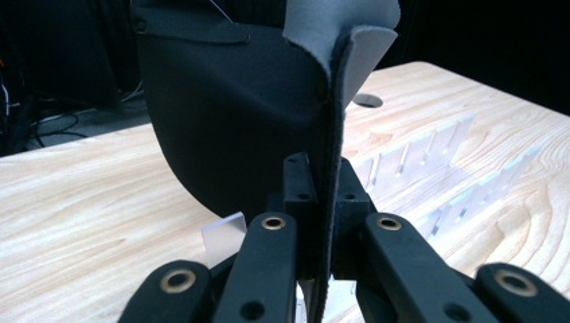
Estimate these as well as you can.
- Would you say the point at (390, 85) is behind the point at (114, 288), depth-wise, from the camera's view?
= Yes
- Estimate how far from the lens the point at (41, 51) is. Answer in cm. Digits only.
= 123
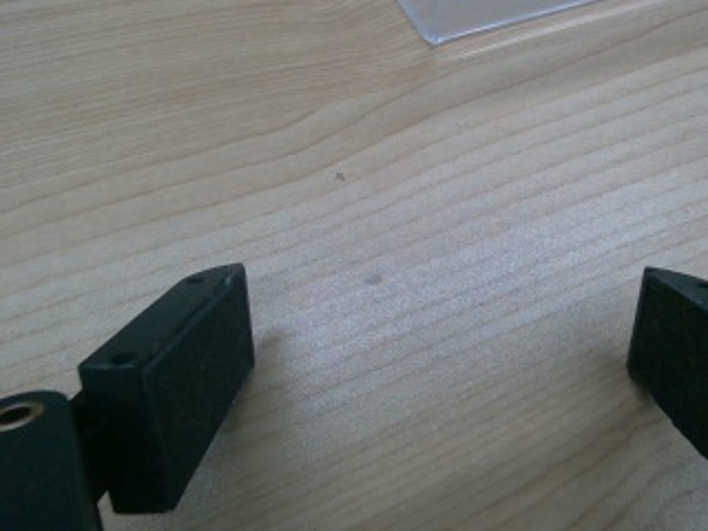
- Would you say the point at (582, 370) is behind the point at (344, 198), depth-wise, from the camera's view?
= No
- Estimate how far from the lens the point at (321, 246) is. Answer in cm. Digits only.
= 12
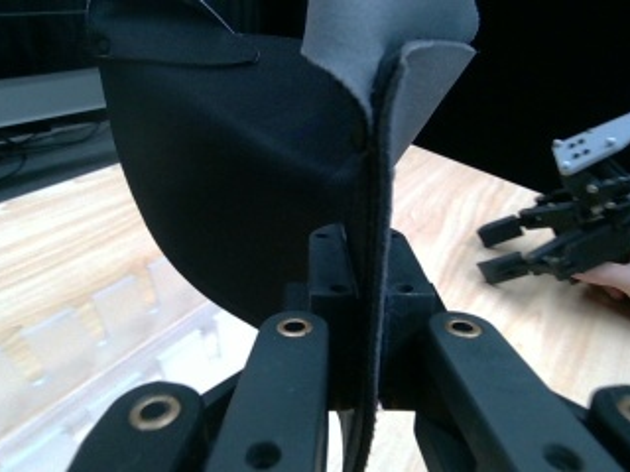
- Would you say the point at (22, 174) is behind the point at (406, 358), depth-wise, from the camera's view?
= Yes
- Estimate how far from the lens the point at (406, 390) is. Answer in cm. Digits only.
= 8
